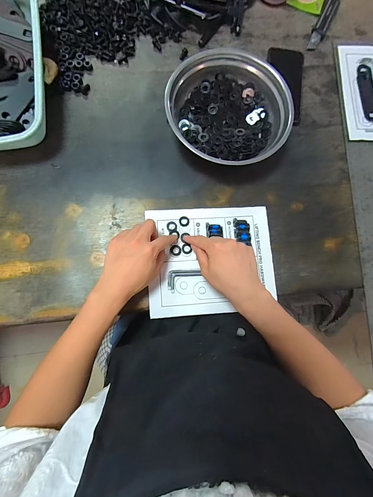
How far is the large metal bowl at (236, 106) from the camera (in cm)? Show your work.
Edge pixels: (164, 106), (294, 107)
Physical size ≈ 23.9 cm
Apparent size = √((294 − 164)² + (107 − 106)²) = 130 px
Focal length ≈ 240 px
Distance from the camera = focal length × physical size / apparent size = 240 × 23.9 / 130 = 44.1 cm
